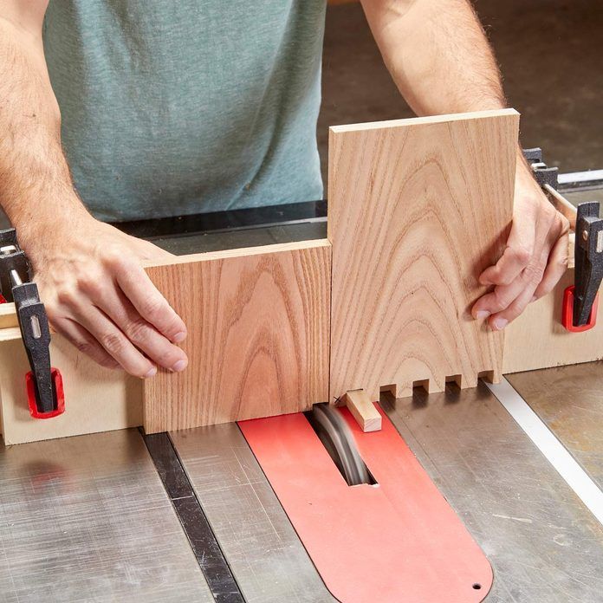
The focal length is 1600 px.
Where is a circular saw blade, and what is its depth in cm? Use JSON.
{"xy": [340, 444], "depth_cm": 121.2}
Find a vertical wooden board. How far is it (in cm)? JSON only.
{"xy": [417, 247], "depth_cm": 121.6}
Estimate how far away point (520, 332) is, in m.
1.285
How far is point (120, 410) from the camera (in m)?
1.217
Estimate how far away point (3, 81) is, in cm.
129.7
